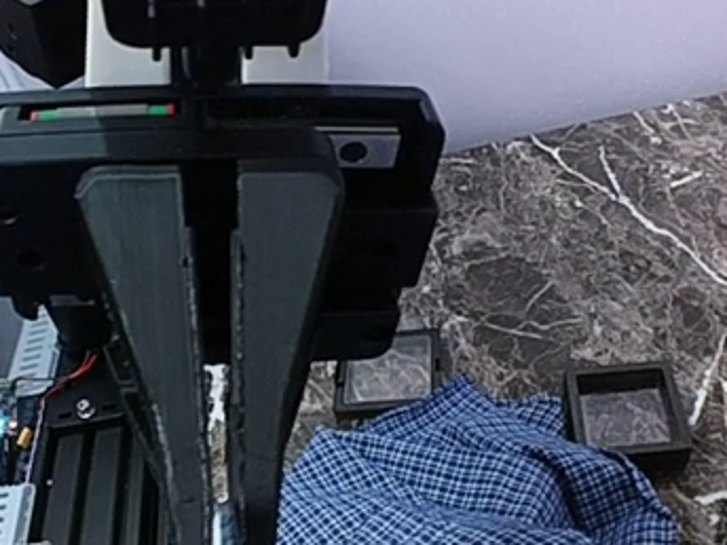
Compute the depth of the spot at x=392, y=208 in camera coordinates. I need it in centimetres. 16cm
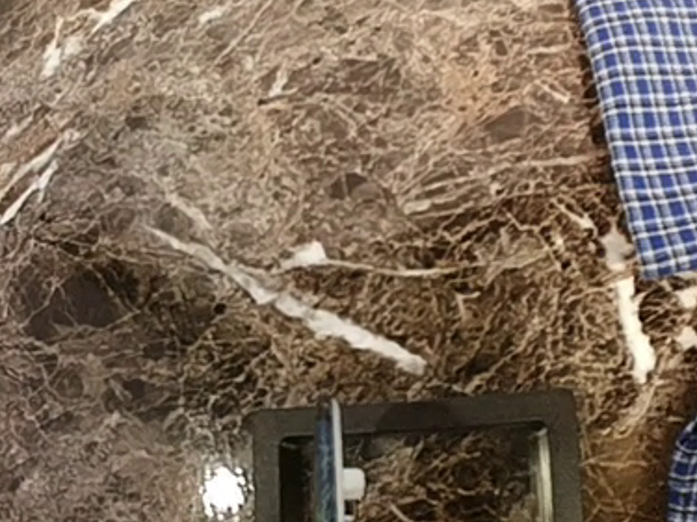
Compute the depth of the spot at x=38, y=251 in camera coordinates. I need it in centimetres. 18cm
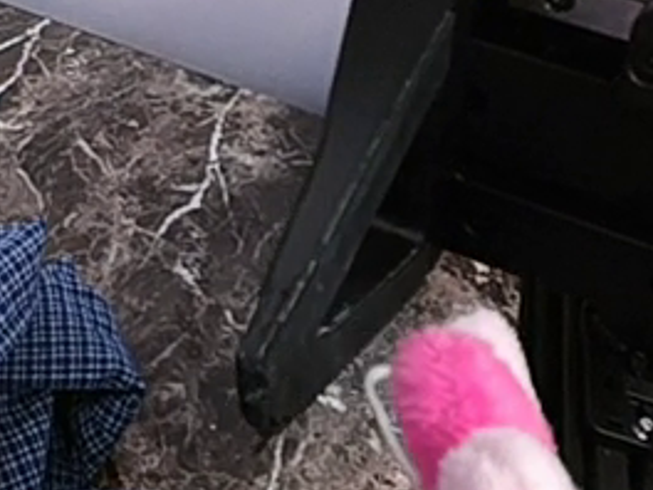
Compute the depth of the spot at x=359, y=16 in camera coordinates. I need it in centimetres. 13cm
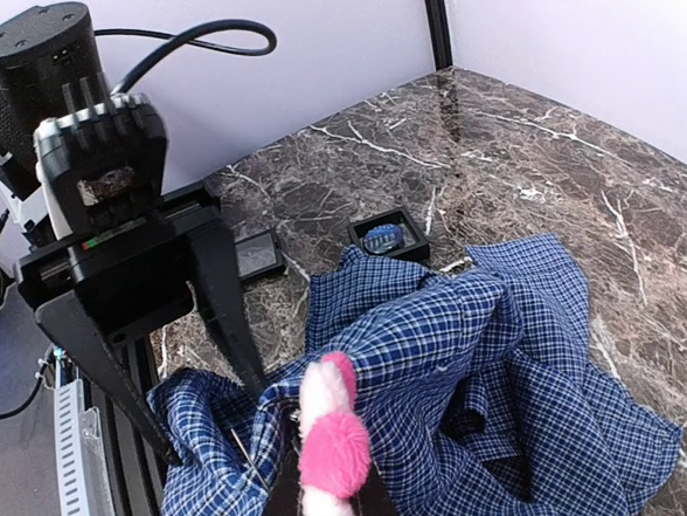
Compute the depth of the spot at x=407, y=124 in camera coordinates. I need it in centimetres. 61cm
